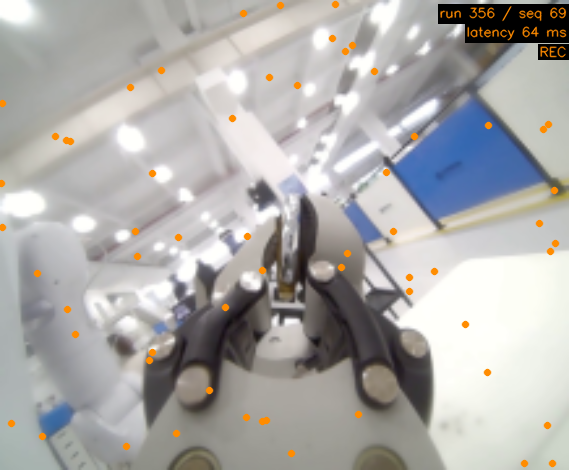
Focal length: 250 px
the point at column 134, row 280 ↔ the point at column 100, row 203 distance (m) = 2.35
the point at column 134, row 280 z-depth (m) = 6.45
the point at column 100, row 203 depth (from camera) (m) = 4.95
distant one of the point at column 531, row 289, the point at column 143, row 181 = point at column 143, row 181
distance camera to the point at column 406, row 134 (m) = 6.42
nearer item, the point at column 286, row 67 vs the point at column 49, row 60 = point at column 49, row 60
